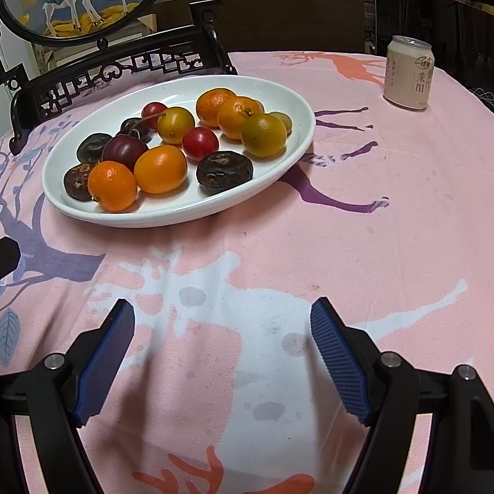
The small yellowish round fruit at (263, 134) width (centimetres)?

3.6

Ranking the white plate and the small yellowish round fruit at (263, 134) by distance from the camera, which comes out farther?

small yellowish round fruit

Can you estimate how far the small yellowish round fruit at (263, 134) is from the white plate at (206, 203) (centimetres)?

8.7

